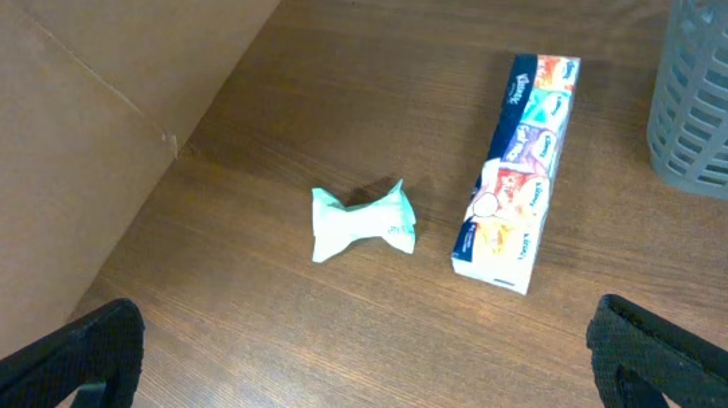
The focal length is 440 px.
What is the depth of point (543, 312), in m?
0.420
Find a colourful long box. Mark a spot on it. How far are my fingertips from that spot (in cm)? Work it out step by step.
Where the fingertips would meet: pixel (375, 322), depth: about 9.5 cm
Colourful long box: pixel (493, 255), depth: about 40.5 cm
Forward = object depth - fingertip depth = 40.5 - 9.5 = 31.0 cm
Right of the fingertips: about 10.6 cm
Down from the fingertips: about 4.8 cm
Straight-line distance = sqrt(forward^2 + right^2 + down^2) = sqrt(31.0^2 + 10.6^2 + 4.8^2) = 33.1 cm
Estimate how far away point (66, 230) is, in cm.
53.5
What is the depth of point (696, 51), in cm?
28.3
